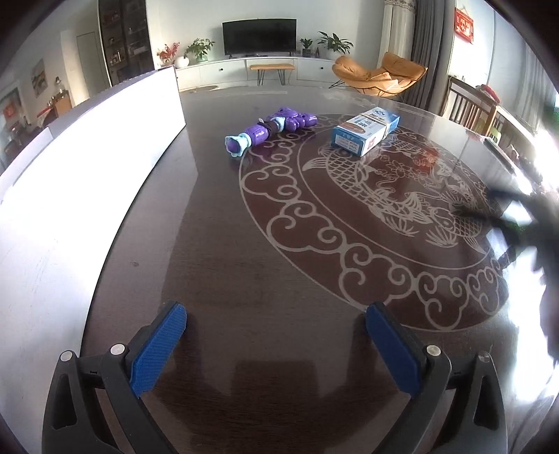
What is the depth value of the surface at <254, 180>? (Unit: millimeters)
182 mm
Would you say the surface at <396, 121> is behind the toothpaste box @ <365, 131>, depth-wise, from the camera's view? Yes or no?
yes
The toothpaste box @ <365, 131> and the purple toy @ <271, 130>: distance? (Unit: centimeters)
10.8 cm
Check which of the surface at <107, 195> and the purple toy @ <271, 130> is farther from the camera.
the purple toy @ <271, 130>
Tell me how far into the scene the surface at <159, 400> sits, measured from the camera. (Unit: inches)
3.1 in
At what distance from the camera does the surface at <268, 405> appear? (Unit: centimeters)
8.3 cm
